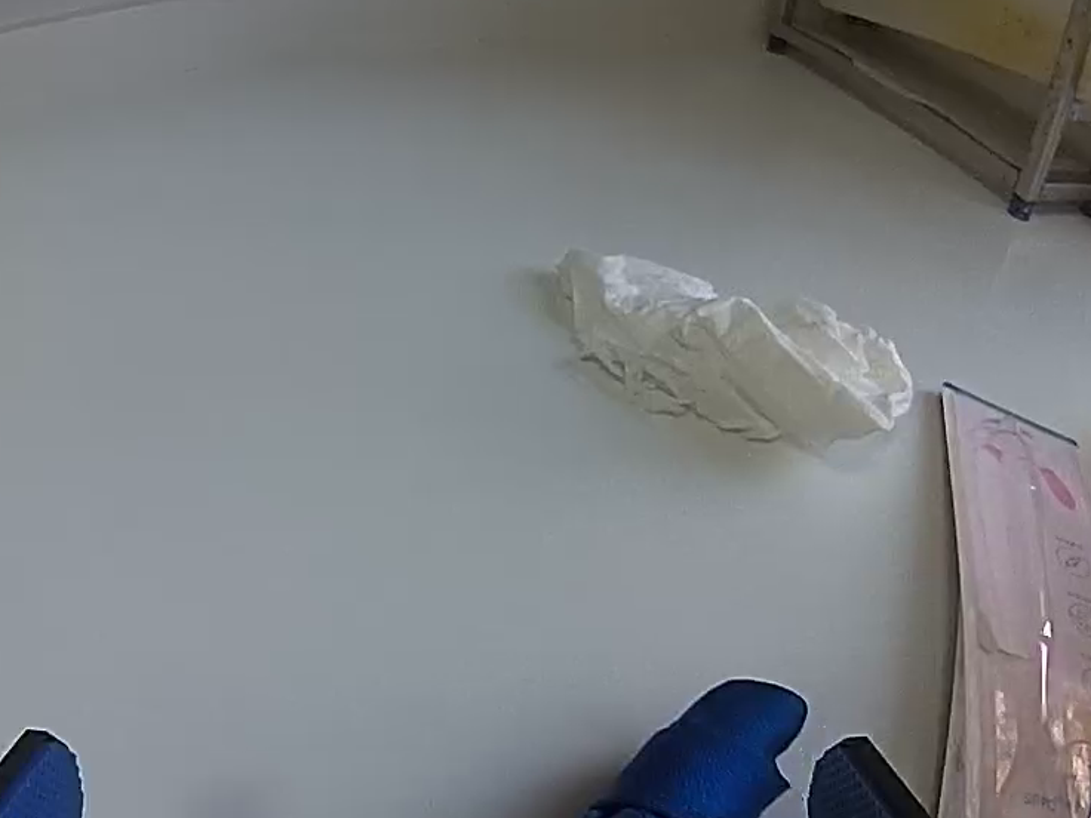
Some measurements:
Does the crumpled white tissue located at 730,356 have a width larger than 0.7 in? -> Yes
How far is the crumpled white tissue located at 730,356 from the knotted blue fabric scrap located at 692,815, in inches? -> 5.2
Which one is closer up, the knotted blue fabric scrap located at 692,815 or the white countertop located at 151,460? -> knotted blue fabric scrap
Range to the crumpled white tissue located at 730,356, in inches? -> 9.0
